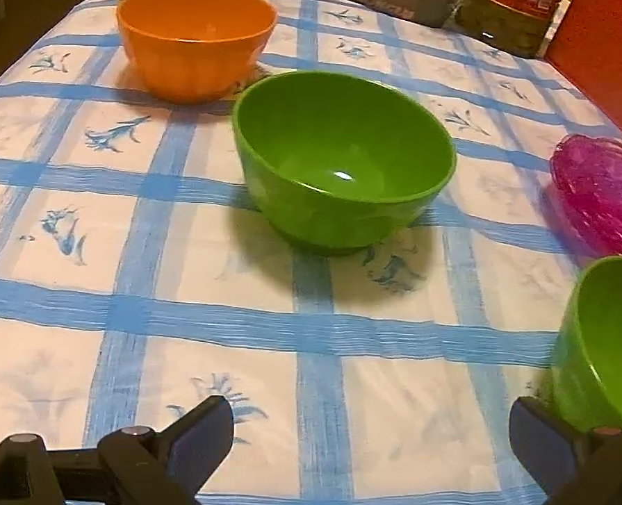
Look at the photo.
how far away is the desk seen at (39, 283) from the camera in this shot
291 millimetres.
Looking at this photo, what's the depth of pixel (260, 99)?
349 millimetres.
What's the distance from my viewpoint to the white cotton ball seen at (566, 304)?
Not in view.
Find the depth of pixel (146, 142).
401 millimetres.
